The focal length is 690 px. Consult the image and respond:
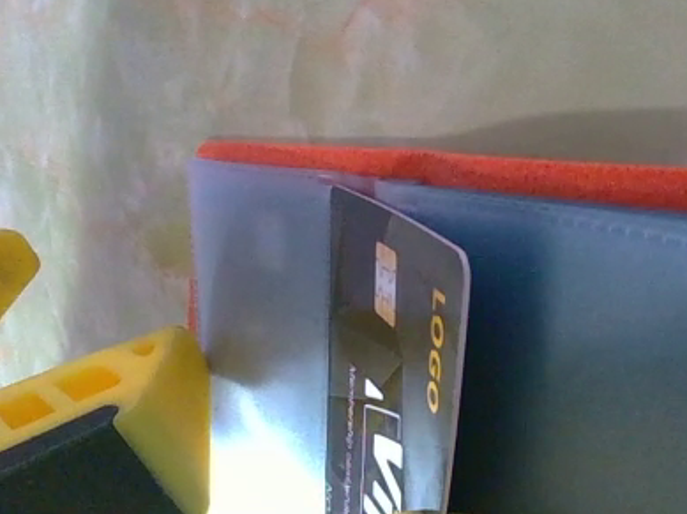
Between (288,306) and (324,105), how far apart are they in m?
0.039

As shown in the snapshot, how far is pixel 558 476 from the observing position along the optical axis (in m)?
0.083

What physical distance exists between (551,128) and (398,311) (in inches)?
1.33

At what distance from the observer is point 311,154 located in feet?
0.426

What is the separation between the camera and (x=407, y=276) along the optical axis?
9.7 centimetres

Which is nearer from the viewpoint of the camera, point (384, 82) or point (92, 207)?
point (384, 82)

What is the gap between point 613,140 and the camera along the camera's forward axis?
82 mm

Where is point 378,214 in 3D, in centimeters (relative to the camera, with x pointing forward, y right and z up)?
(10.4, 0.5, 0.6)

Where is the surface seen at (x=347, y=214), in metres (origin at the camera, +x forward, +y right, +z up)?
(0.114, 0.001, 0.007)

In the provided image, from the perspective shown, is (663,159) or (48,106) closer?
(663,159)

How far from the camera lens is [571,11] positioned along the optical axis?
86 mm

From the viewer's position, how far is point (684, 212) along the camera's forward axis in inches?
2.81

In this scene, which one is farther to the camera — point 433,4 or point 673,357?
point 433,4

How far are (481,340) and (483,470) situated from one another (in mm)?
19

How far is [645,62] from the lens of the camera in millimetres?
78

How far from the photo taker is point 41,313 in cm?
28.9

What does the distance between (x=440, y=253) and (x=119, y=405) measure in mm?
73

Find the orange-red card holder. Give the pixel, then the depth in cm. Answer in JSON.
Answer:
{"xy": [594, 179], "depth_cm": 8.1}

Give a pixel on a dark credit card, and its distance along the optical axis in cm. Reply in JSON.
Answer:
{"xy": [391, 370], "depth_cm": 10.3}
